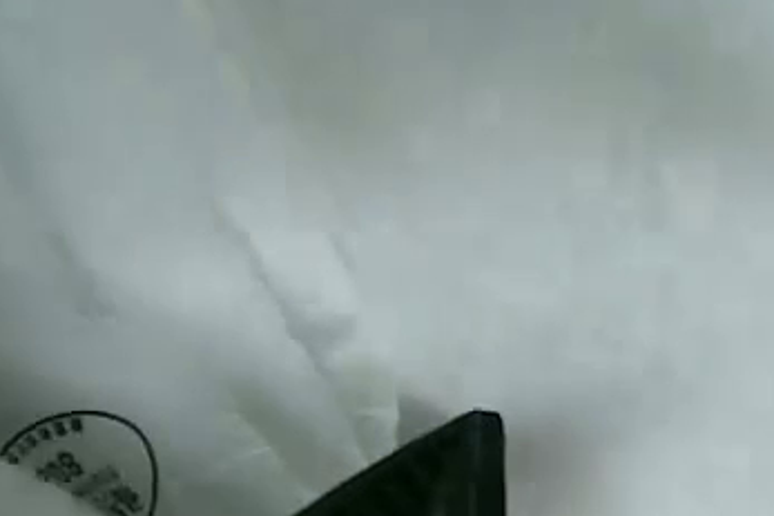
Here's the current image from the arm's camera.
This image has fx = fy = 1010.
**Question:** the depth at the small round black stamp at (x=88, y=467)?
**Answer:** The distance between the lens and the small round black stamp at (x=88, y=467) is 182 mm.

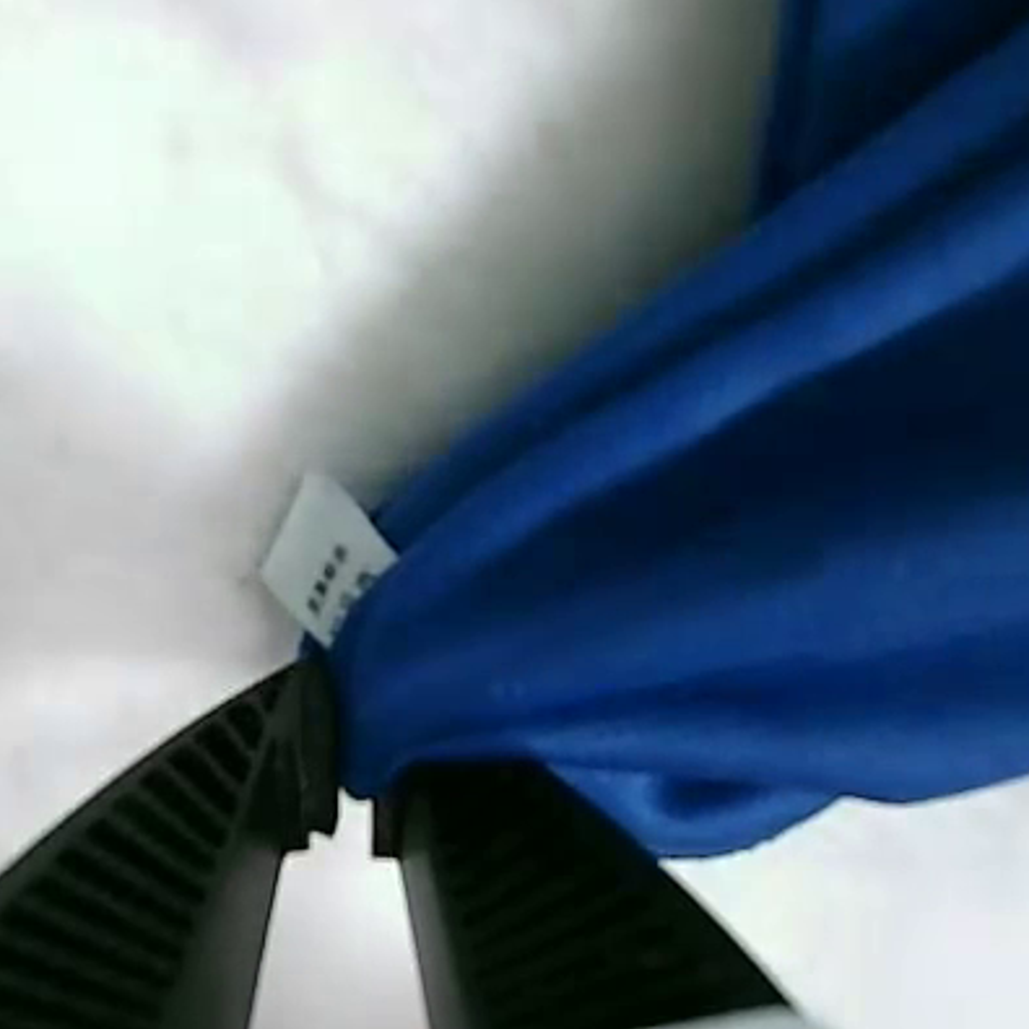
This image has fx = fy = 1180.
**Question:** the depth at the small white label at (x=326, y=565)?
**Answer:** The distance between the lens and the small white label at (x=326, y=565) is 118 mm.

